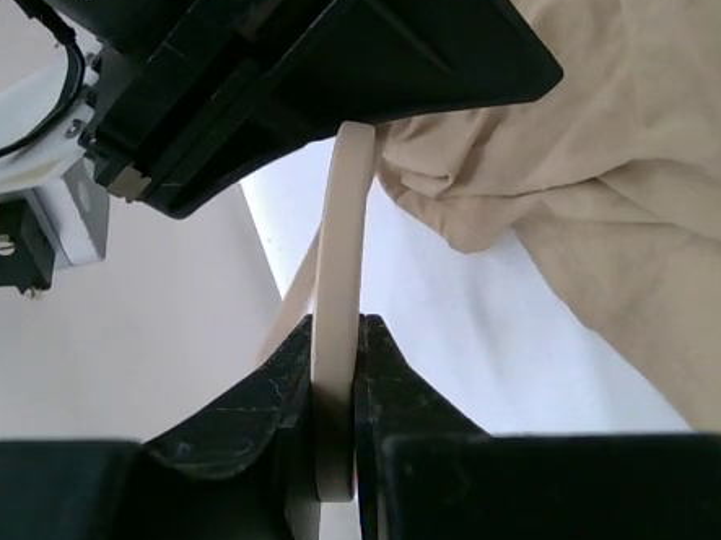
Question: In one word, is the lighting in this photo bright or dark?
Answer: Bright

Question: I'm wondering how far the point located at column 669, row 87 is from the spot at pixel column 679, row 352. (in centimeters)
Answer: 14.7cm

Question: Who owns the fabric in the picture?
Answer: The photo can't show who owns it, so I can't tell.

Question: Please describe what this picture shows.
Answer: Black robot grippers are near a piece of tan fabric on a white surface, with a narrow tan strip running between the gripper in the foreground and another at the top.

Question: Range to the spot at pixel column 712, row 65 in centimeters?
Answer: 23.7cm

